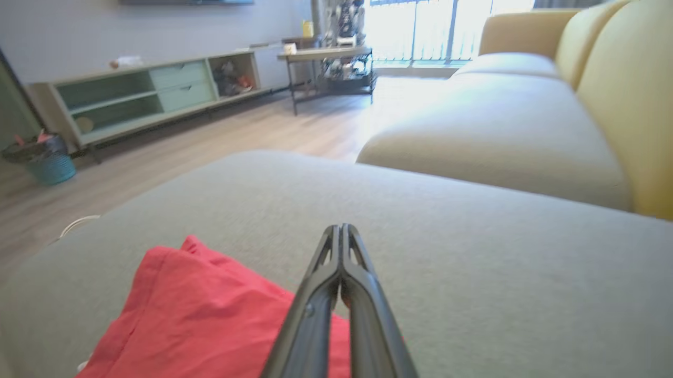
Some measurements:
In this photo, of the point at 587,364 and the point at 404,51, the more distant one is the point at 404,51.
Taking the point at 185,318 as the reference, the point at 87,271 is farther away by 11.1 cm.
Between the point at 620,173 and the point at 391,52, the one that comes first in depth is the point at 620,173.
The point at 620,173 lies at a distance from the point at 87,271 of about 88.1 cm.
